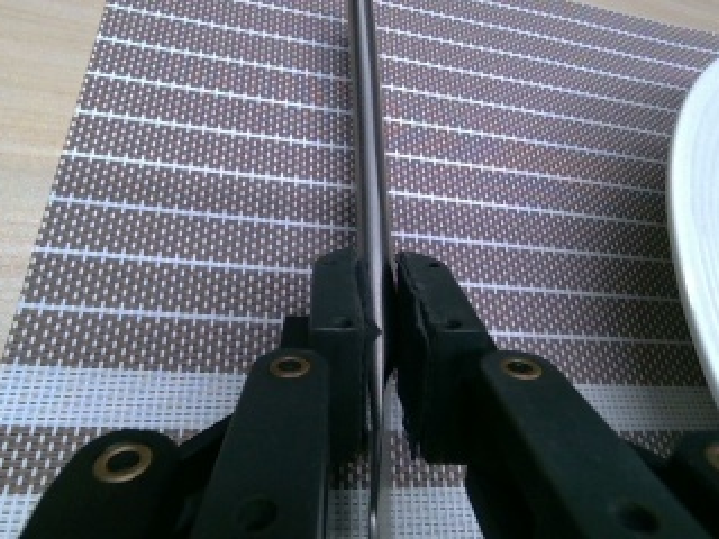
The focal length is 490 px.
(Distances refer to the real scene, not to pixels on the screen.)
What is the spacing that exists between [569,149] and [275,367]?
13.0 cm

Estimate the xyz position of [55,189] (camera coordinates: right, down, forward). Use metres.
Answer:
(-0.069, -0.018, 0.106)

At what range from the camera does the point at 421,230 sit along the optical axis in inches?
5.09

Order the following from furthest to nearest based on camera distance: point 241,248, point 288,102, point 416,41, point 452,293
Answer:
point 416,41 > point 288,102 > point 241,248 > point 452,293

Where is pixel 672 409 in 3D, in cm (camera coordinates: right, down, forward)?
(8.0, 3.6, 12.7)

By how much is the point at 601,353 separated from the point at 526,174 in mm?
56

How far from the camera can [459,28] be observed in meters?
0.170

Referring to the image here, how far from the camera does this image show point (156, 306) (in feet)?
0.334

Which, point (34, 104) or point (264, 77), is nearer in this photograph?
point (34, 104)

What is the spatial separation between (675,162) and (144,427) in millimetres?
126

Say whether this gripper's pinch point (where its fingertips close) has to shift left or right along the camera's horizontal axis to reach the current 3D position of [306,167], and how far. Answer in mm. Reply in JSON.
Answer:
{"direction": "left", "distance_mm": 18}

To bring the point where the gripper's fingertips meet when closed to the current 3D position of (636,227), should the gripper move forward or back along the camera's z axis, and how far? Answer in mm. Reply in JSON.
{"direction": "forward", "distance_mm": 38}

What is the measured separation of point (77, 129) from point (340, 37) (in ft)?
0.269

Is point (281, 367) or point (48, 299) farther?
point (48, 299)

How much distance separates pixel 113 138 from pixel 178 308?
4.7 cm

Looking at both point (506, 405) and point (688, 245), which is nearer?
point (506, 405)

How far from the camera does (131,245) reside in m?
0.106

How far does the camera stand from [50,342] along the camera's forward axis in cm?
9.3

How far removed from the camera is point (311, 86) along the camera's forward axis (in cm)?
14.0

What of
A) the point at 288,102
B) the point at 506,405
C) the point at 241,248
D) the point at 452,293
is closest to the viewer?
the point at 506,405

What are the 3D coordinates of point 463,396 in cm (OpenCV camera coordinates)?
(1.7, 2.0, 7.9)

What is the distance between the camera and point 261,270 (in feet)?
0.367

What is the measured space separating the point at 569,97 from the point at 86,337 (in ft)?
0.538

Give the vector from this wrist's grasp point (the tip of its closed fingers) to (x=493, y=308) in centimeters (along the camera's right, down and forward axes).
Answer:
(2.9, 0.2, 1.1)

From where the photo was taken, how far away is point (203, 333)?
102mm

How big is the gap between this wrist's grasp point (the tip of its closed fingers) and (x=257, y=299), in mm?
28

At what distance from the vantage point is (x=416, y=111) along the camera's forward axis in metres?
0.147
